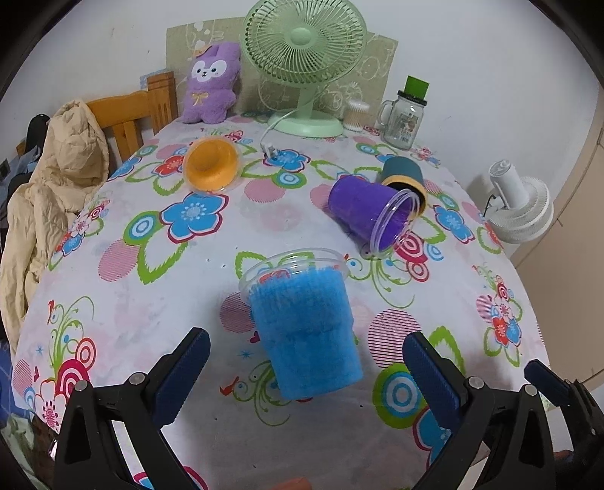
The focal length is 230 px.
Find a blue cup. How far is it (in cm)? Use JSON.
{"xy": [305, 328], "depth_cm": 12.0}
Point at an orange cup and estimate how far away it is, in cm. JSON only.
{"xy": [211, 161], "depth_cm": 28.3}
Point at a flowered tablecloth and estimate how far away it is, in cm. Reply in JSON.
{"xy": [150, 301], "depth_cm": 17.2}
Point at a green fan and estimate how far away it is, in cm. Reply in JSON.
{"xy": [305, 63], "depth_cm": 28.2}
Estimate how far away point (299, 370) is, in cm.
11.7
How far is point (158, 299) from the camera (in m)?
0.175
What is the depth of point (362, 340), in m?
0.179
